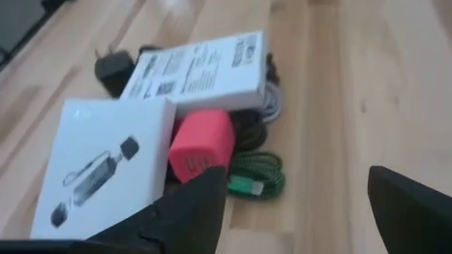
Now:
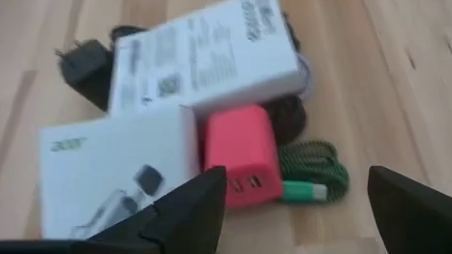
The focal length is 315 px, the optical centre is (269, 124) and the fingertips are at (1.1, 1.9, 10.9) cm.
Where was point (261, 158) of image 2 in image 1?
[211, 143]
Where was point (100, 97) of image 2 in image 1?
[115, 91]
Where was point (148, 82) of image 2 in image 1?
[152, 84]
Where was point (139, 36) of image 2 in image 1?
[158, 52]
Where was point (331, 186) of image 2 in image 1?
[269, 188]
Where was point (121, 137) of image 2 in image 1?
[119, 114]
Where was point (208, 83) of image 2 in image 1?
[193, 90]
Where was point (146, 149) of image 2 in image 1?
[133, 126]
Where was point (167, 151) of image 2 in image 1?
[148, 130]
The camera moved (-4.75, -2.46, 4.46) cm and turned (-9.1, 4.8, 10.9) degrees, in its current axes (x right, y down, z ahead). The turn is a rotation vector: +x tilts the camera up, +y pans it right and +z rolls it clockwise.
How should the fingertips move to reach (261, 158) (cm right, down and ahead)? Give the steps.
Match in image 1: (211, 143)
Lens distortion: small
With the camera's turn undone = (211, 143) rotated by (9.1, -4.8, -10.9) degrees = (183, 106)
Disparity in x = 183 - 261 = -78 px
Pixels from centre = 183 - 269 = -86 px
Depth = (focal length × move right - pixels from centre × move ahead) / disparity = (315 × (-4.75) - (-86) × 4.46) / (-78) = (-1496.25 - (-383.56)) / (-78) = -1112.69 / (-78) = 14.3 cm
Right of the camera = (x - centre x) × depth / focal length = (261 - 269) × 14.3 / 315 = -0.4 cm
Down from the camera = (y - centre y) × depth / focal length = (158 - 124) × 14.3 / 315 = 1.5 cm
Offset = (right, down, depth) - fingertips = (-0.4, 1.5, 14.3) - (1.1, 1.9, 10.9) = (-1.5, -0.4, 3.4) cm
Would closing now pinch that exact spot? no
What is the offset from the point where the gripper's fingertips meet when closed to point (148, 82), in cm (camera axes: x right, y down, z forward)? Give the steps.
Match in image 1: (152, 84)
Lens distortion: small
With the camera's turn undone = (152, 84) rotated by (9.1, -4.8, -10.9) degrees = (106, 57)
Disparity in x = 106 - 148 = -42 px
Pixels from centre = 106 - 269 = -163 px
Depth = (focal length × move right - pixels from centre × move ahead) / disparity = (315 × (-4.75) - (-163) × 4.46) / (-42) = (-1496.25 - (-726.98)) / (-42) = -769.27 / (-42) = 18.3 cm
Right of the camera = (x - centre x) × depth / focal length = (148 - 269) × 18.3 / 315 = -7.0 cm
Down from the camera = (y - centre y) × depth / focal length = (82 - 124) × 18.3 / 315 = -2.4 cm
Offset = (right, down, depth) - fingertips = (-7.0, -2.4, 18.3) - (1.1, 1.9, 10.9) = (-8.1, -4.3, 7.4) cm
Would closing now pinch that exact spot? no
